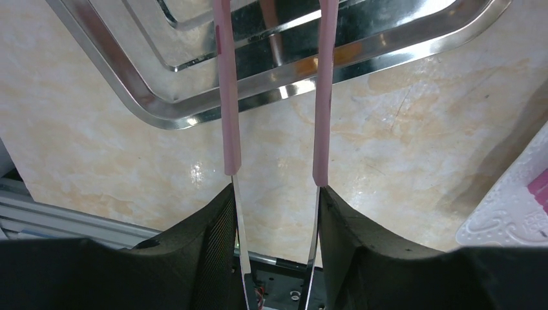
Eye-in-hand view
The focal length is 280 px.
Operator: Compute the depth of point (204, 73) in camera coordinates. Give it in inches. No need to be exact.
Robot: About 8 inches.
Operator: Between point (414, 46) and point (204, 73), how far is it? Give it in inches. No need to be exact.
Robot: About 5 inches.
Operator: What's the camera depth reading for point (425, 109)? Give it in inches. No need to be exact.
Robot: About 8 inches.
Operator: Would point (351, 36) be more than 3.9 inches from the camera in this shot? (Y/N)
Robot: Y.
